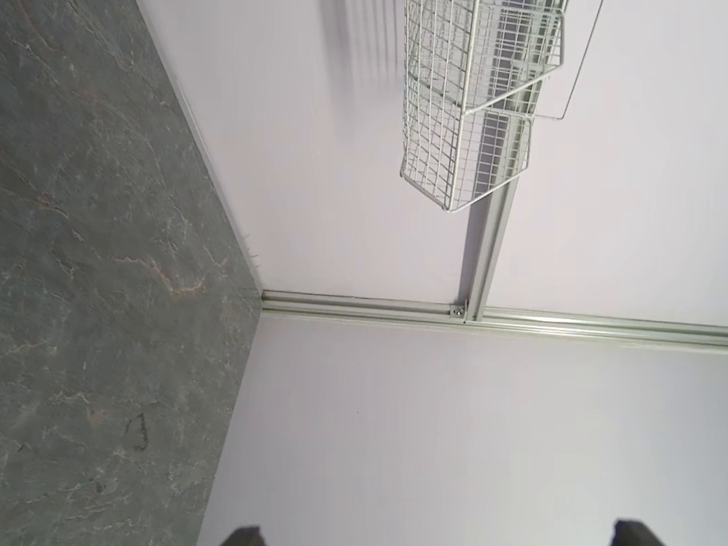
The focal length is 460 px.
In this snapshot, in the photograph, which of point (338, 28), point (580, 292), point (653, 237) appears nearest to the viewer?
point (338, 28)

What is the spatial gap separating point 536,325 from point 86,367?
707 millimetres

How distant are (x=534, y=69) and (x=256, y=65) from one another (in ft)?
1.002

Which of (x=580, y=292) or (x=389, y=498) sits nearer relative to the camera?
(x=389, y=498)

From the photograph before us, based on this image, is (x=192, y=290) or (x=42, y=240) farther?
(x=192, y=290)

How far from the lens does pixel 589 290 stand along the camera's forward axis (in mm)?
781

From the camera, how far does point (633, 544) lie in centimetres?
7.8

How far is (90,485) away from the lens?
1.471 ft

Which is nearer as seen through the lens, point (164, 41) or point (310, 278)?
point (164, 41)

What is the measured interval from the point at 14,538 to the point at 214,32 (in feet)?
1.487

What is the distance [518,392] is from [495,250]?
27.6 cm

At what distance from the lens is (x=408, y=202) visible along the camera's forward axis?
691 mm

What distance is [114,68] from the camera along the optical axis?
17.61 inches

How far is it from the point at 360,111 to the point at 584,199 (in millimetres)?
320

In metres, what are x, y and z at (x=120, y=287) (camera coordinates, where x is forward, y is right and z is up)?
(0.473, -0.222, -0.014)

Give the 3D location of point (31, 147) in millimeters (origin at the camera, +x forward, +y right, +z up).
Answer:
(368, -229, 82)

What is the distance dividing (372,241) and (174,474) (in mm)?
408

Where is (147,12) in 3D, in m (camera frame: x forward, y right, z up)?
(0.489, -0.202, 0.232)

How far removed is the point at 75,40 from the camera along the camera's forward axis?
1.325 feet

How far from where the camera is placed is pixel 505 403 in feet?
2.636

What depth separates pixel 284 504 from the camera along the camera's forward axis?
2.402 ft

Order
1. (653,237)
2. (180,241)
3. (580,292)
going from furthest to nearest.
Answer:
(580,292)
(653,237)
(180,241)

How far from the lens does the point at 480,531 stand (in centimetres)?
70.0
